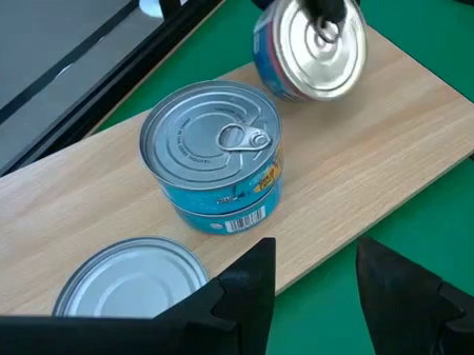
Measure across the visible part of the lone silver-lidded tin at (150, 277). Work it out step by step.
Actual size: about 7.8 cm
Edge pixels: (70, 277), (206, 277)
Apparent size = 206 - 70 = 136 px
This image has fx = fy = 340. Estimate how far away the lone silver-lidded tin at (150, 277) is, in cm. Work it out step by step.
Distance = focal length * actual size / apparent size = 340 * 7.8 / 136 = 19.5 cm
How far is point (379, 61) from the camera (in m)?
0.331
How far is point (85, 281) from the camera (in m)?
0.191
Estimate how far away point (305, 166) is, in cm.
26.8
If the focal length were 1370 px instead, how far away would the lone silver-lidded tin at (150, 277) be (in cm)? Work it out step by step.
Distance = focal length * actual size / apparent size = 1370 * 7.8 / 136 = 78.6 cm
